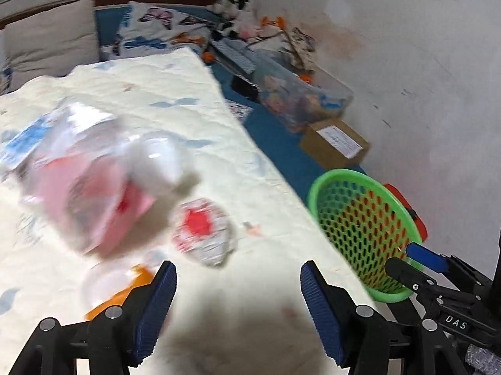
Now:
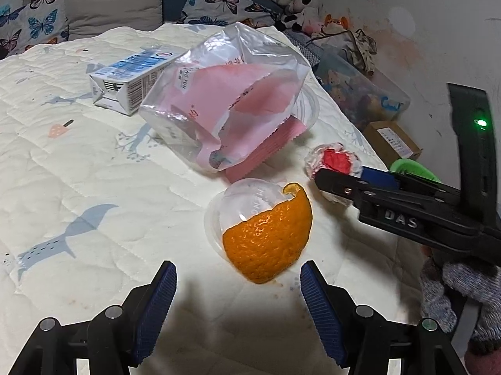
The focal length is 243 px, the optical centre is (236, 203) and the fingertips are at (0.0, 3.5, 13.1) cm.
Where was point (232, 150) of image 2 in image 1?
[93, 231]
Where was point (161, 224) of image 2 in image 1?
[51, 304]
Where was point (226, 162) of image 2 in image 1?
[90, 244]
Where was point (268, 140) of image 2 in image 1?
[116, 219]
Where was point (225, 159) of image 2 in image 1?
[90, 240]
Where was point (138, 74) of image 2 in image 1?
[23, 157]
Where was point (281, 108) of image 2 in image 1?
[114, 191]
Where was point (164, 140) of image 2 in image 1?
[48, 221]
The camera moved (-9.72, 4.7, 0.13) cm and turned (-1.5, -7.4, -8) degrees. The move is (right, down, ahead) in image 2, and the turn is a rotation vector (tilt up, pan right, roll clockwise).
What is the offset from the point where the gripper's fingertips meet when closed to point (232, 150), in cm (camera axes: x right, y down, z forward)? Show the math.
Match in image 1: (93, 231)
Lens distortion: too large to triangulate
Depth ≈ 18.0 cm
Right of the camera ≈ -0.3 cm
Down from the camera ≈ -4.1 cm
From the fingertips = (right, down, depth) - fingertips = (-0.3, -4.1, 18.0) - (0.0, 3.5, 13.1) = (-0.3, -7.6, 4.9) cm
Between the fingers? no
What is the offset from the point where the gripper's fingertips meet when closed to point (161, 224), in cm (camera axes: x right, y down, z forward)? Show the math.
Match in image 1: (51, 304)
Lens distortion: too large to triangulate
Depth ≈ 17.4 cm
Right of the camera ≈ -5.6 cm
Down from the camera ≈ 1.5 cm
From the fingertips = (right, down, depth) - fingertips = (-5.6, 1.5, 17.4) - (0.0, 3.5, 13.1) = (-5.6, -2.0, 4.3) cm
Between the fingers? no
